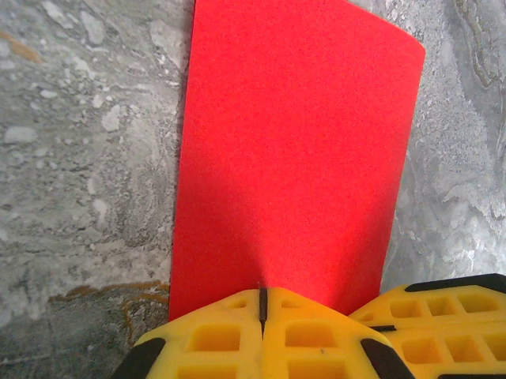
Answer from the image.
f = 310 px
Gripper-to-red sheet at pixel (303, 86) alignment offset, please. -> 12 millimetres to the right / 60 millimetres up
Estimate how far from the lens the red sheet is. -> about 90 millimetres
